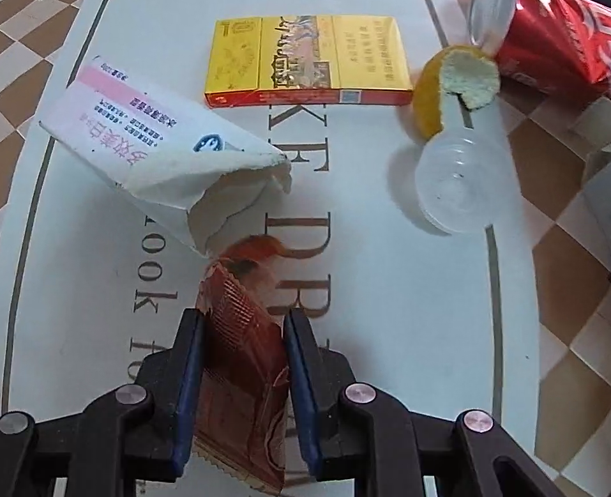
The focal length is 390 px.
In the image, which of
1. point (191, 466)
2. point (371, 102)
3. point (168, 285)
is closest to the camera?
point (191, 466)

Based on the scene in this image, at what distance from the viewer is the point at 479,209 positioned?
0.560ft

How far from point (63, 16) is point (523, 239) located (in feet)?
1.11

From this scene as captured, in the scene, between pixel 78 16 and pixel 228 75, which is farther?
pixel 78 16

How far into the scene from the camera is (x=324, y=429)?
7.5 centimetres

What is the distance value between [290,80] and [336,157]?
1.72 inches

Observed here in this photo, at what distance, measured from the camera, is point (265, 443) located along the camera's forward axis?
0.10m

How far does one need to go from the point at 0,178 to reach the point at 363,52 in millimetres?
220

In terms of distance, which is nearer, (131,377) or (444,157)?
(131,377)

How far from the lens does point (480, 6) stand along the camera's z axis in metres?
0.17

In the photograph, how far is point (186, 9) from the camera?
21.0cm

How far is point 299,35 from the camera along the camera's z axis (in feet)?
0.61

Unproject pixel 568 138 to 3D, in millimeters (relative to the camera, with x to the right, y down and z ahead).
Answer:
(155, -58, 182)

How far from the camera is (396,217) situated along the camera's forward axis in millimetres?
170

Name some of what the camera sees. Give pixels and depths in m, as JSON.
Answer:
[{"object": "brown wrapper", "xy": [243, 359], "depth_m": 0.106}]

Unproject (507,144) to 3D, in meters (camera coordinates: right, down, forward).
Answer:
(0.108, -0.051, 0.180)

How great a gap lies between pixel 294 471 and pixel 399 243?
0.342 feet

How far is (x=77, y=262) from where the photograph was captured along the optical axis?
0.16m
